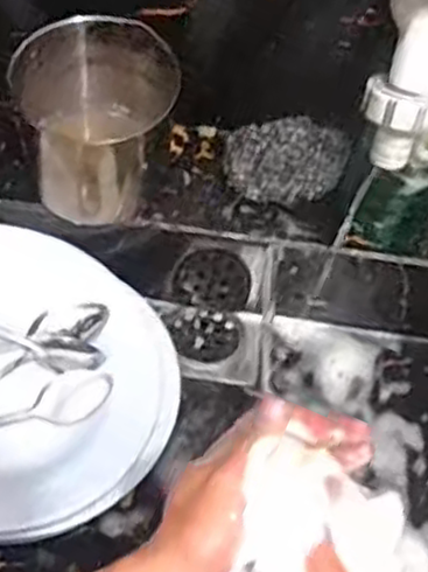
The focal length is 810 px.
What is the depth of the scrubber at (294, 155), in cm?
66.5
